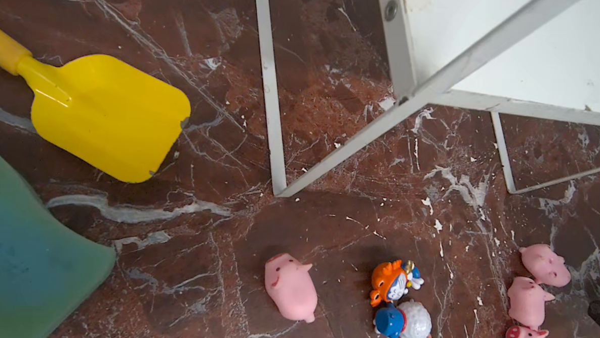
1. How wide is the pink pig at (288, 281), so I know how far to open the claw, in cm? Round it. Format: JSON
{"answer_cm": 3}
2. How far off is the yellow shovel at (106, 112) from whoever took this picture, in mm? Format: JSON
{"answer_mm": 229}
